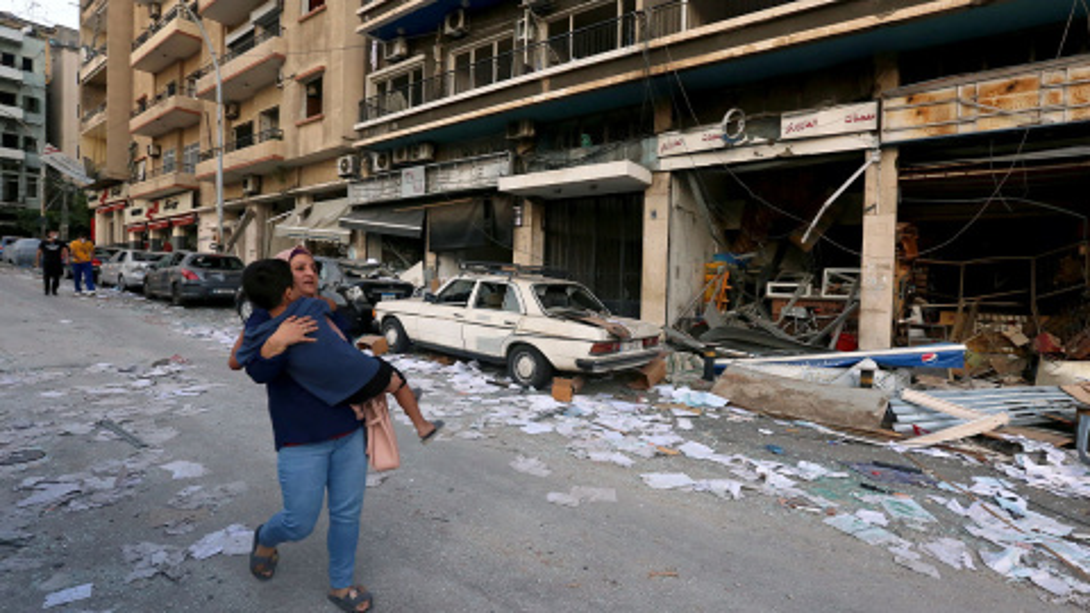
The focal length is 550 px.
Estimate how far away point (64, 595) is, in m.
2.543
